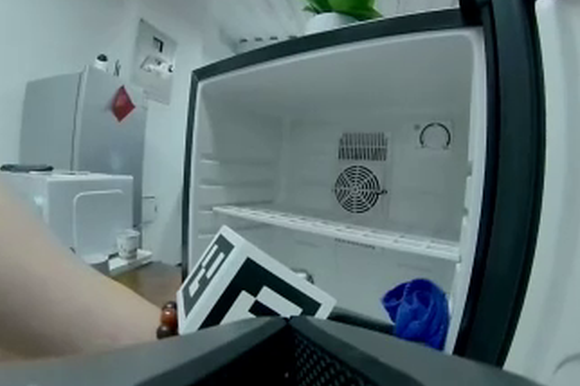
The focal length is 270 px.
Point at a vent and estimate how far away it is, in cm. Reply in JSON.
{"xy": [359, 147], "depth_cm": 46.5}
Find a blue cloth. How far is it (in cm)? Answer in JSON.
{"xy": [418, 305], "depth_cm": 20.6}
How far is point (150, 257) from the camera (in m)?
0.847
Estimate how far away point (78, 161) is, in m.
1.111
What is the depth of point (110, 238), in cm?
74.7
